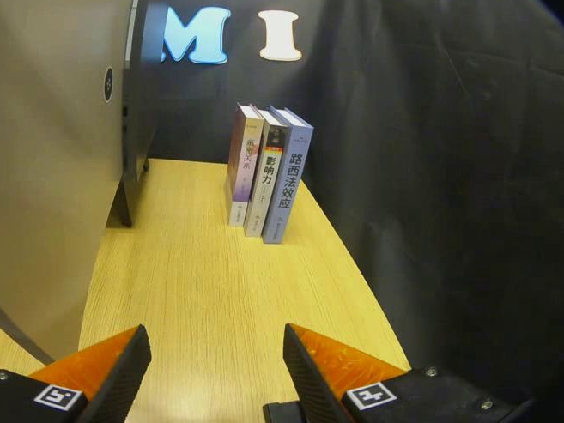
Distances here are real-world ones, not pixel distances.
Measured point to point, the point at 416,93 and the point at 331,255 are 24.7 inches apart.
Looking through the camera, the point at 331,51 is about 34.4 inches away.
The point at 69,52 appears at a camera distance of 4.3 inches.
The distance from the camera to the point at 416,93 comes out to 27.7 inches.
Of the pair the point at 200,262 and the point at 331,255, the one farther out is the point at 331,255.
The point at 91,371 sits 2.9 inches from the camera.
